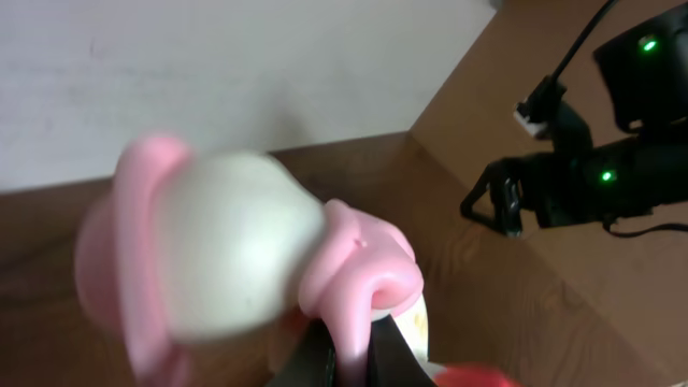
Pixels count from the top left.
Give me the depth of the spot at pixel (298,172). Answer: around 609 millimeters
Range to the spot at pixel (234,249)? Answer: around 88 millimeters
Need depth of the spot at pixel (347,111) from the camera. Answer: around 686 millimeters
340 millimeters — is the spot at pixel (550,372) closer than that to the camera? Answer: no
